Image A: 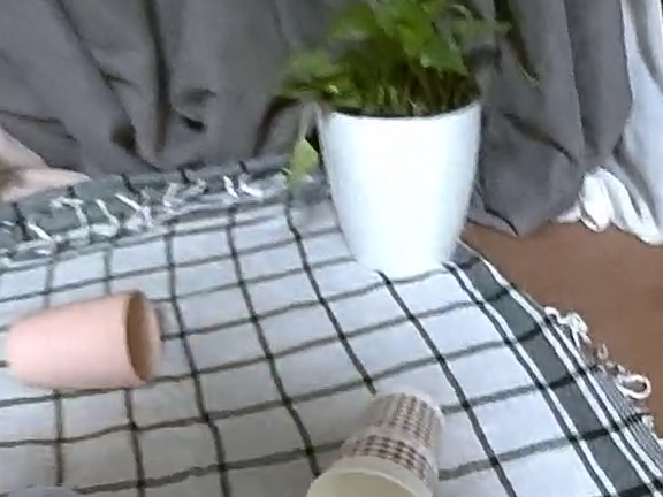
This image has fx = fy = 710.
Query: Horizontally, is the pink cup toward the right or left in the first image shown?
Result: Left
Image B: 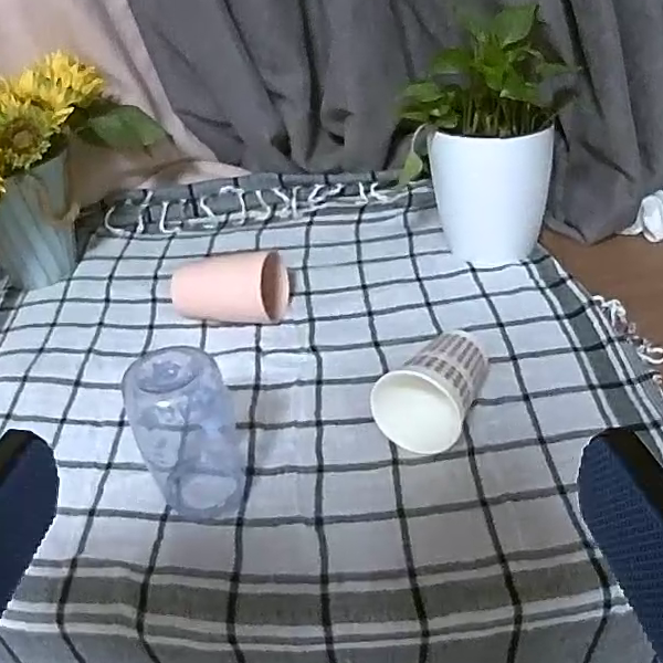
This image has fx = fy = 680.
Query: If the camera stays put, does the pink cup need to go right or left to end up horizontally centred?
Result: Right
